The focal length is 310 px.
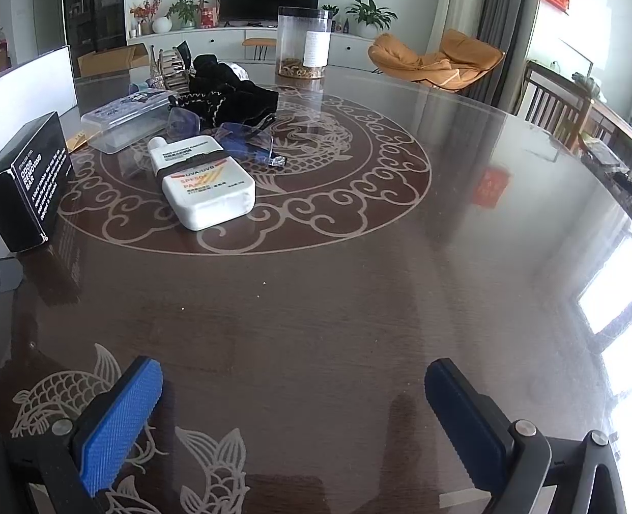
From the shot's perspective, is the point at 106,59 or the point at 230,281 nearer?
the point at 230,281

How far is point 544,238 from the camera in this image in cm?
24.0

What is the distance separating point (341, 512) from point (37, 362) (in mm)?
153

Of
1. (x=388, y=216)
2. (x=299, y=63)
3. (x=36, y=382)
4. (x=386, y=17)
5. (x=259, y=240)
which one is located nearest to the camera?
(x=36, y=382)

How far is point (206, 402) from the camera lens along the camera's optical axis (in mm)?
112

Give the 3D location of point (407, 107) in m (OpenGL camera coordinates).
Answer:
(0.142, 0.226, -0.428)

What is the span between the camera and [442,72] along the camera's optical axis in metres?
1.699

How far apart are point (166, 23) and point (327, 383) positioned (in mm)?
3774

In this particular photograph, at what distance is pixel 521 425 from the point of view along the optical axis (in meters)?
0.066

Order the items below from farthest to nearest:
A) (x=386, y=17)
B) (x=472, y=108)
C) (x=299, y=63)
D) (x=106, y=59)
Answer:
(x=386, y=17) → (x=106, y=59) → (x=472, y=108) → (x=299, y=63)

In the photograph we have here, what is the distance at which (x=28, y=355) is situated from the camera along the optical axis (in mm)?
103

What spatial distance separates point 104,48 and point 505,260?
4.285m

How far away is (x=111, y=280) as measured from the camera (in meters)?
0.145

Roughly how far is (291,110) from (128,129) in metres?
0.189

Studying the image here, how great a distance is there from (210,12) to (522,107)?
3163 mm

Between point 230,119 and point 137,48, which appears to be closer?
point 230,119

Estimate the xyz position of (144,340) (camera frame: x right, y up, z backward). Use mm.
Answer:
(-78, -38, -126)

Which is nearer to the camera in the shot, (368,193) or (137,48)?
(368,193)

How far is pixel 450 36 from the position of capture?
220.3 centimetres

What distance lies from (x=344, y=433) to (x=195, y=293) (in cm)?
9.6

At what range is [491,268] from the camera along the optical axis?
196 millimetres

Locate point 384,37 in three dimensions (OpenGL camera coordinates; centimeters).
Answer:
(56.9, 171.0, -200.0)

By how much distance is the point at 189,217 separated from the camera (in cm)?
17.1
